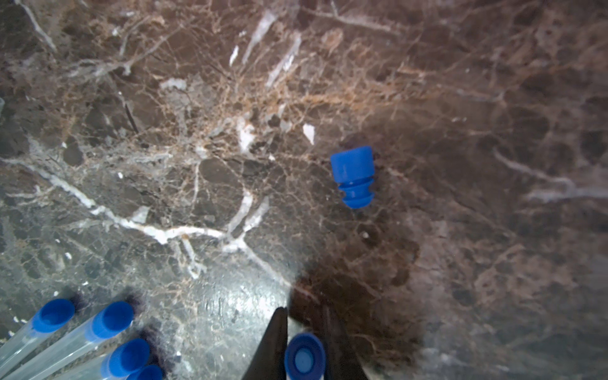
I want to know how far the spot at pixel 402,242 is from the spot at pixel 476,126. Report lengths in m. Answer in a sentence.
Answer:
The distance separating the spot at pixel 402,242 and the spot at pixel 476,126 is roughly 0.049 meters.
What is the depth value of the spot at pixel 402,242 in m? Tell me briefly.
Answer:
The spot at pixel 402,242 sits 0.088 meters from the camera.
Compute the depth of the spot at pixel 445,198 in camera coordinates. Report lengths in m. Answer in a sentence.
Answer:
The spot at pixel 445,198 has a depth from the camera of 0.083 meters.
